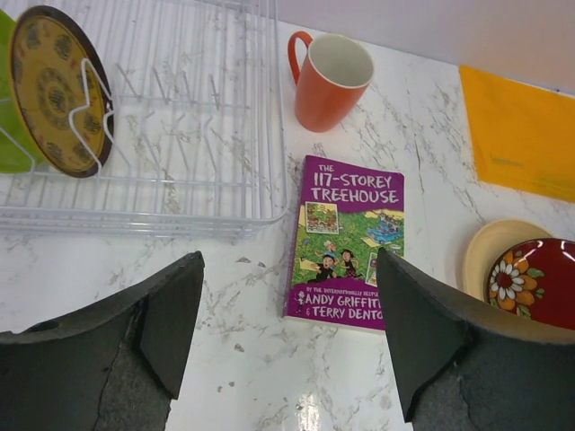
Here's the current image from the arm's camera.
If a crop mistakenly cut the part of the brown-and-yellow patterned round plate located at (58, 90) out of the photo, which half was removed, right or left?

left

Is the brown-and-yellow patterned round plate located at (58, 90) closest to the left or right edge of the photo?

left

